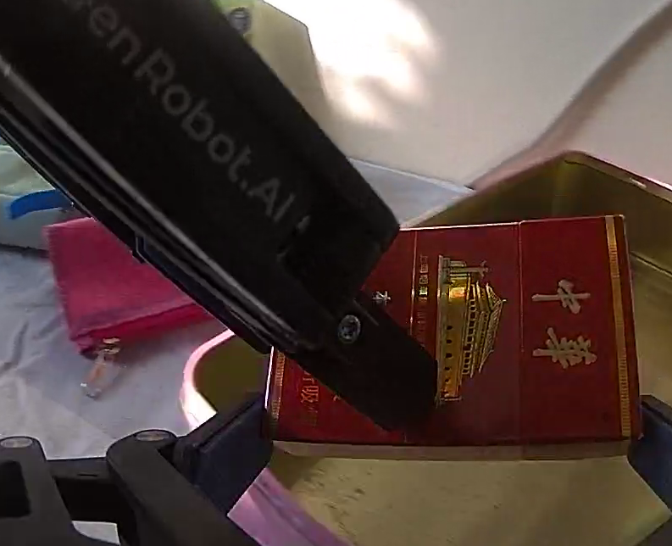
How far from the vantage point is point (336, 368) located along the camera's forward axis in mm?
106

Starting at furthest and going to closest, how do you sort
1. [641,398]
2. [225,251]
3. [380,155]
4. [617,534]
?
[380,155]
[617,534]
[641,398]
[225,251]

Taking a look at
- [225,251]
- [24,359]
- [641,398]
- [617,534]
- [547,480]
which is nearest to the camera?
[225,251]

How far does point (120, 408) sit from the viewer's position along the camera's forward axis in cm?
28.1

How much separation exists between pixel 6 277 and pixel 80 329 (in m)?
0.096

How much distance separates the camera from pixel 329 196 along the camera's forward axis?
6.9 centimetres

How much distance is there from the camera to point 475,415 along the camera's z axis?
12.0 centimetres

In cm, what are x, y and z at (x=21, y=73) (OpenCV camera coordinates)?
(-2.9, -1.7, 4.9)

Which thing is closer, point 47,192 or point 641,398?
point 641,398

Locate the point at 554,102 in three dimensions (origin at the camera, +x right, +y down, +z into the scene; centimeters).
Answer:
(15.0, -12.0, 40.9)

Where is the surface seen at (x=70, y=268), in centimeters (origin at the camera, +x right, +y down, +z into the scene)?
(-13.9, -0.1, 30.7)

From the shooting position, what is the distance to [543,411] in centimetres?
11.6

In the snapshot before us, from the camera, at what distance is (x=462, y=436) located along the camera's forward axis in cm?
11.9

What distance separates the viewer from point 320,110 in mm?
503

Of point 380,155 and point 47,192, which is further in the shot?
point 380,155

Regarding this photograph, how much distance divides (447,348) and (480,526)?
144mm

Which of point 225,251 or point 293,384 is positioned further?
point 293,384

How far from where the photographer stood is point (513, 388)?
12.0cm

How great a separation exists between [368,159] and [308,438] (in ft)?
1.310

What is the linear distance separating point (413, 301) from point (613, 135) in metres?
0.334

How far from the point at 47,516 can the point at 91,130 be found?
0.048 metres

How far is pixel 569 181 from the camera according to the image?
39.1 centimetres

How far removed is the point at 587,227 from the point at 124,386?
23.7 cm
